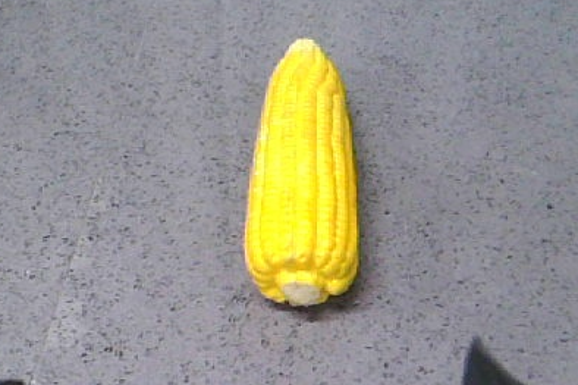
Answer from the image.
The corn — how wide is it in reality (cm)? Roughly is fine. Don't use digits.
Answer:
five centimetres
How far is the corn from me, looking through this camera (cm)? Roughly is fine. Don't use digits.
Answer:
thirty-one centimetres
